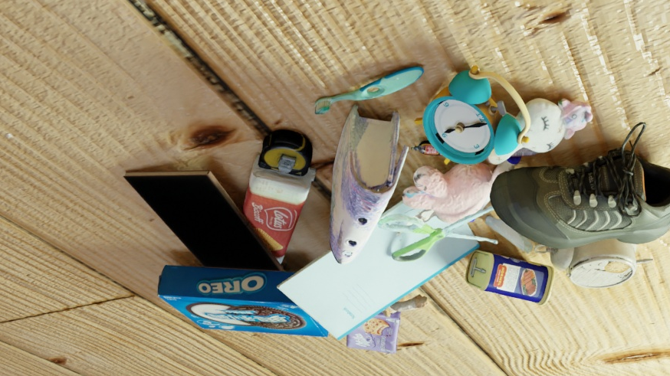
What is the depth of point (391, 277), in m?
0.962
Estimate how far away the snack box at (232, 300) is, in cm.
116.2
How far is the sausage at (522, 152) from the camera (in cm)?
81.8
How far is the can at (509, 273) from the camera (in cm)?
101.2
